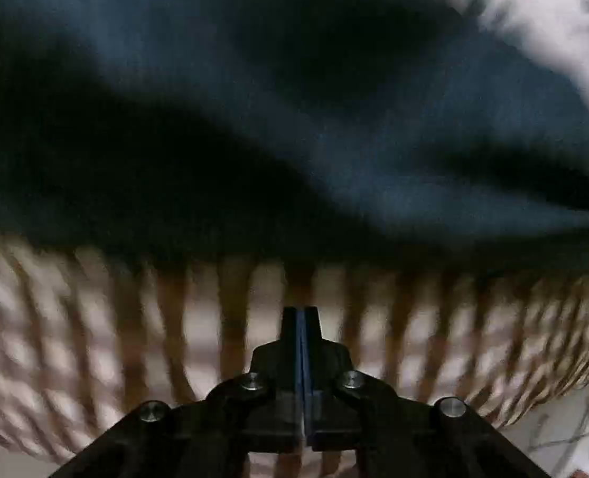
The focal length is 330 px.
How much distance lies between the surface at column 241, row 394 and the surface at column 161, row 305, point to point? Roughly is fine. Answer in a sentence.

In the real scene, the surface at column 241, row 394 and the surface at column 161, row 305 are separated by 12 centimetres, point to point.

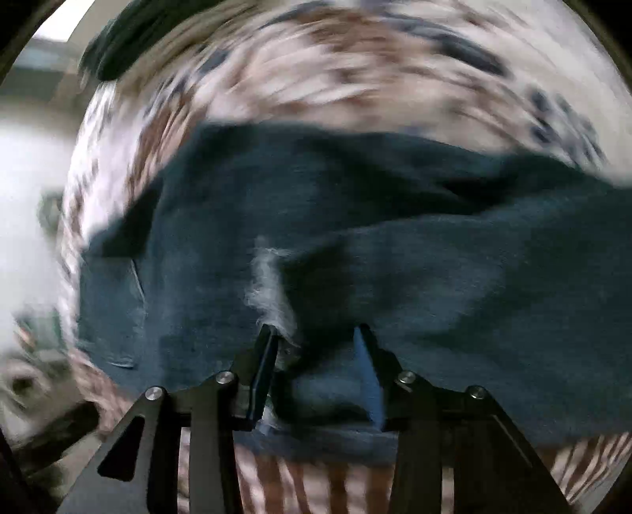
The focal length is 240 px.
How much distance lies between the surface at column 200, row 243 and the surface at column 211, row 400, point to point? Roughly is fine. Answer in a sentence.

In the real scene, the surface at column 200, row 243 and the surface at column 211, row 400 are separated by 9 centimetres, point to point.

